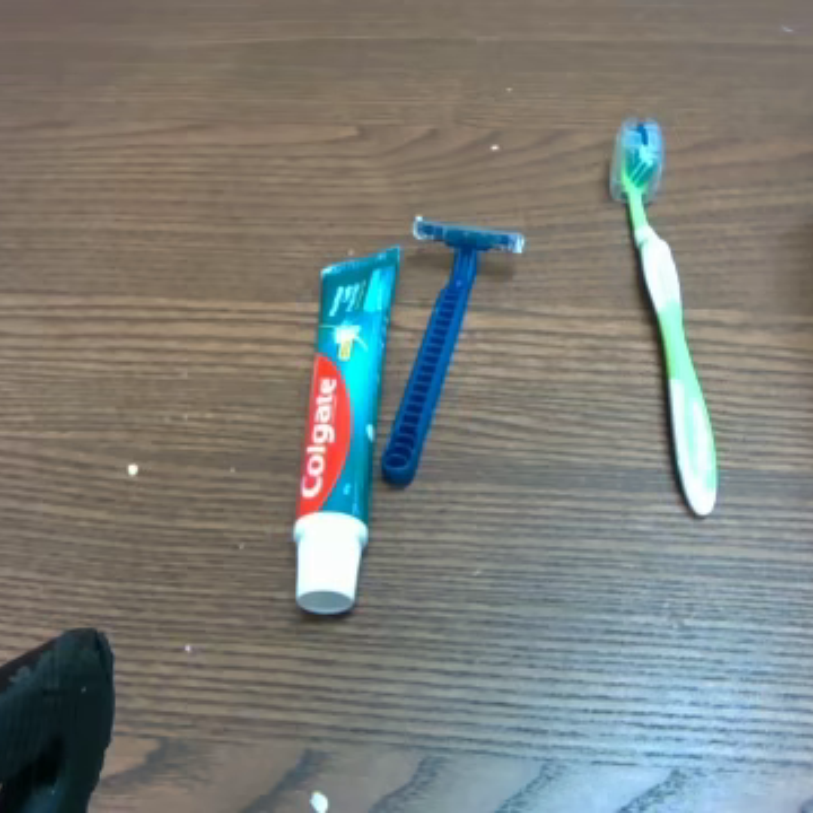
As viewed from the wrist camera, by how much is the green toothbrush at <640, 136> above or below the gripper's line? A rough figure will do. up by 39mm
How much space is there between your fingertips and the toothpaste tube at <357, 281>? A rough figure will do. 196mm
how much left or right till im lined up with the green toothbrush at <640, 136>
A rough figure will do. right by 68mm
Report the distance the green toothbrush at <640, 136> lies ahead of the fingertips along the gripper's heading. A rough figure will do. 261mm
